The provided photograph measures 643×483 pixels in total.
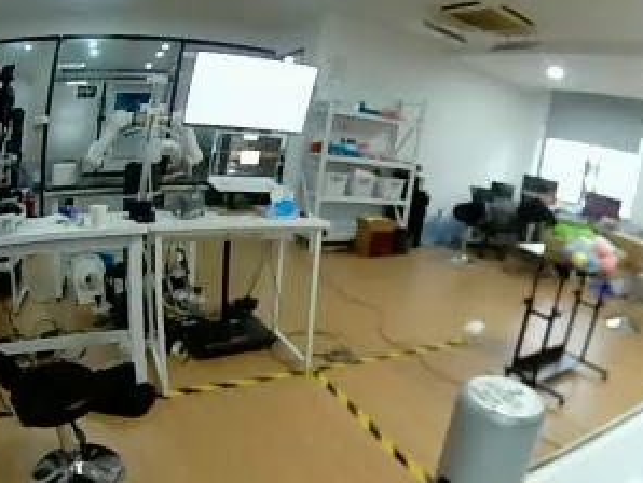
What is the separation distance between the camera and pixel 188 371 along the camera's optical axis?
2.112 m

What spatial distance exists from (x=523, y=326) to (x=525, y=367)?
0.246 m

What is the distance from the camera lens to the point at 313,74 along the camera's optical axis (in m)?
2.204

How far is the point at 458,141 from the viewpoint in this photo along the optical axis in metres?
5.339

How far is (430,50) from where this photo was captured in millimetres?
4964

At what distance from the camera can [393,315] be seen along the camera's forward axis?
310.3 cm

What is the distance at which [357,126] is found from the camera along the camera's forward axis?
4.973 m

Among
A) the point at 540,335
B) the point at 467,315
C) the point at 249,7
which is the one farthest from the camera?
the point at 249,7

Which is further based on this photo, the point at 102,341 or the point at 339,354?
the point at 339,354

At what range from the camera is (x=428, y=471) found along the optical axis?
1.509 meters

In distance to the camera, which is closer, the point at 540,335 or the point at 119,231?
the point at 119,231

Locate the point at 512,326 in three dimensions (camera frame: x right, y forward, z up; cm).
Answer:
(139.4, 309.9, -60.9)

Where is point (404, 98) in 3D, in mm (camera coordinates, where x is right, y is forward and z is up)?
(875, 5022, 1667)

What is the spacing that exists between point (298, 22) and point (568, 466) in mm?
5396

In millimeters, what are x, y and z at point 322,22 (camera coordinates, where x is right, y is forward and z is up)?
(-104, 4610, 2398)

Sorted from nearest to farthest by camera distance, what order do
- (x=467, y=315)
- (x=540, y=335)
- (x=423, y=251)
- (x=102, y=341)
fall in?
(x=102, y=341)
(x=540, y=335)
(x=467, y=315)
(x=423, y=251)

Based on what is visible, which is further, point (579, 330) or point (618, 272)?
point (579, 330)

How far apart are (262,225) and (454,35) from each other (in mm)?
3807

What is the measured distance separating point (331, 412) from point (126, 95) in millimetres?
4614

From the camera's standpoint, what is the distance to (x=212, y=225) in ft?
5.930

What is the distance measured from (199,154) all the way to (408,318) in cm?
189.7

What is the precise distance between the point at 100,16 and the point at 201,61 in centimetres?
383.1

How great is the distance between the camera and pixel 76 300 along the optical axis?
284.0 cm
